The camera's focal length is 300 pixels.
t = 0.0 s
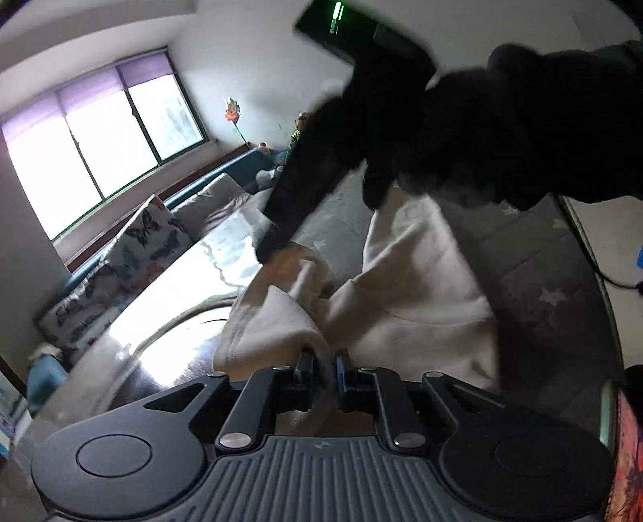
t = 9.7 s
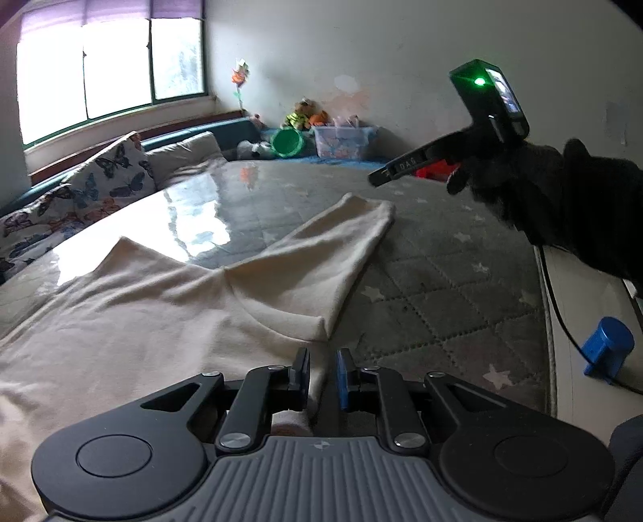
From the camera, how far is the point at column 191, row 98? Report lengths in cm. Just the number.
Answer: 234.8
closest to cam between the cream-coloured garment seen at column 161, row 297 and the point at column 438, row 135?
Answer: cream-coloured garment seen at column 161, row 297
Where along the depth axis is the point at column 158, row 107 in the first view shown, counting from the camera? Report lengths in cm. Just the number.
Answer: 236.0
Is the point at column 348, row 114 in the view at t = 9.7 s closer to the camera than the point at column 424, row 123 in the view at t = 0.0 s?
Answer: no
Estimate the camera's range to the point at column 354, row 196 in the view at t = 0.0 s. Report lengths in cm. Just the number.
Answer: 48.2
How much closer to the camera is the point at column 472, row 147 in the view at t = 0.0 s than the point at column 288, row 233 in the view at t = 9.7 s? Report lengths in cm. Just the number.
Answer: 19.7
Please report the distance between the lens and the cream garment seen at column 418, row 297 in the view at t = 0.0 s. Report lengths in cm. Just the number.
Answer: 22.4
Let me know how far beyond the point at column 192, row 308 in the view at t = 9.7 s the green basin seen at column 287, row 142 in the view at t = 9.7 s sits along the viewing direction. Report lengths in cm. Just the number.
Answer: 186.1
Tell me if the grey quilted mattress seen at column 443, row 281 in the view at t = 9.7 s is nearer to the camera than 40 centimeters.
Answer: yes
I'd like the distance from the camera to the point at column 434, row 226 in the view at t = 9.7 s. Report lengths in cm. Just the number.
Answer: 36.5
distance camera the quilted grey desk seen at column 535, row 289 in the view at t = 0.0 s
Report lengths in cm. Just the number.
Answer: 18.7
